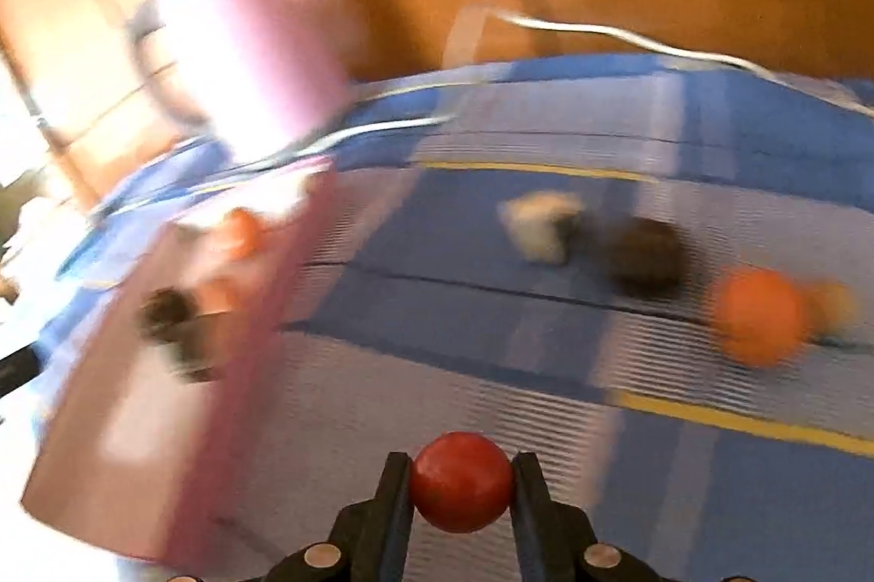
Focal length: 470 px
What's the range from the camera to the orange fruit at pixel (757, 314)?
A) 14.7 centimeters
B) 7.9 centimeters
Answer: A
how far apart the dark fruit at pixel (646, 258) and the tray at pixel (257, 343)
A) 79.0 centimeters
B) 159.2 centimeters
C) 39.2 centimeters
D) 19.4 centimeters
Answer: D
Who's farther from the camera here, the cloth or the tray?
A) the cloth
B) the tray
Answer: B
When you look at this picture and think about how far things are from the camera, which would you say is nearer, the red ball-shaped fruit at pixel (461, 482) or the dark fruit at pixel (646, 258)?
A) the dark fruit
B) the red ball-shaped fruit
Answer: B
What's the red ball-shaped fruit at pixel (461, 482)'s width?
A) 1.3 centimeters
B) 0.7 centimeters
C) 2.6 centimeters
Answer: C
